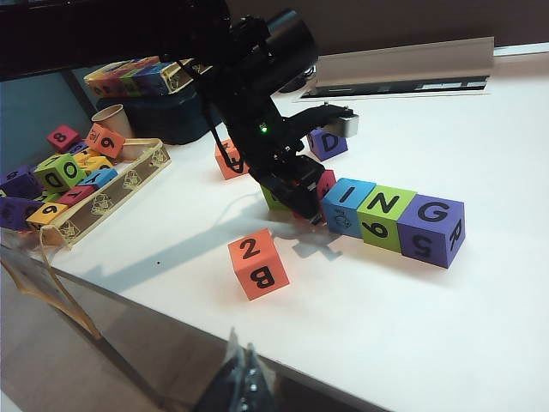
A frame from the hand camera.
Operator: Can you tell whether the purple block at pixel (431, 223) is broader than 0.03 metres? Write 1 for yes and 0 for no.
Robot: 1
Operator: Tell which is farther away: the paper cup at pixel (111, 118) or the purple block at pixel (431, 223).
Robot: the paper cup
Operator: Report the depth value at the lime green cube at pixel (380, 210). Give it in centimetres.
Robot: 42.4 centimetres
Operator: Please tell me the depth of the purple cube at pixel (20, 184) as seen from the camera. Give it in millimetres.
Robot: 725 millimetres
